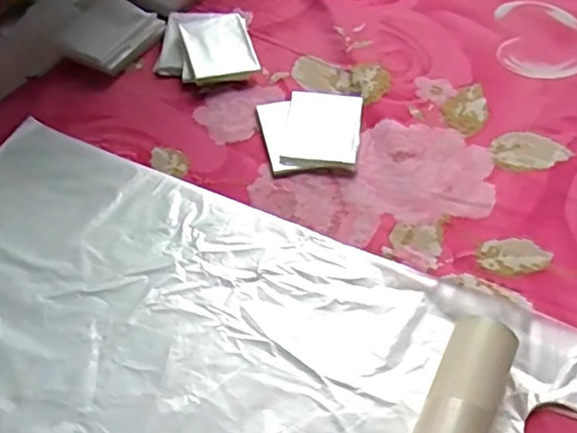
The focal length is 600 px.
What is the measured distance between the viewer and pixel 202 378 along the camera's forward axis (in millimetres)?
387

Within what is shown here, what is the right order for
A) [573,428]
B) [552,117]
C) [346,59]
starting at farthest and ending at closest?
[346,59], [552,117], [573,428]

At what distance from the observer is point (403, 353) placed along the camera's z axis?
0.396 metres

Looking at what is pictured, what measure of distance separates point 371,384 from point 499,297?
0.113 m

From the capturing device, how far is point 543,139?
50.8cm

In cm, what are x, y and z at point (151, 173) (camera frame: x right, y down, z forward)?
(-11.4, -3.6, 49.7)

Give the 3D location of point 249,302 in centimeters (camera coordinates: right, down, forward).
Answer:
(-2.7, 6.1, 42.3)

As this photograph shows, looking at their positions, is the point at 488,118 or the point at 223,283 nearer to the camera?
the point at 223,283

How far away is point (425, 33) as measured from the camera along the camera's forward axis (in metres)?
0.605

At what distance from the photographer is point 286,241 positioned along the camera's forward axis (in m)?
0.449

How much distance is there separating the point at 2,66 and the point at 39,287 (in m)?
0.221

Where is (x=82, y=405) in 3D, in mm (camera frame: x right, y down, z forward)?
(-130, 119, 378)

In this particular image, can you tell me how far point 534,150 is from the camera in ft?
1.647

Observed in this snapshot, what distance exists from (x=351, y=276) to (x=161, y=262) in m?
0.139

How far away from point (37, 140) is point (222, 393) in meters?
0.273

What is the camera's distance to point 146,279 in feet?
1.424

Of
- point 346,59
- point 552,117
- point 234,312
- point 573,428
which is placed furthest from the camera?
point 346,59

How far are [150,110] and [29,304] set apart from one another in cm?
20.9

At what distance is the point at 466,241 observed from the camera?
1.471 ft

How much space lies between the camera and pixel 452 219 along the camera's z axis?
0.460 metres

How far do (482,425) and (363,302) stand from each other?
0.375 ft

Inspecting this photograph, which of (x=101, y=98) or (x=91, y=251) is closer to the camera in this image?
(x=91, y=251)
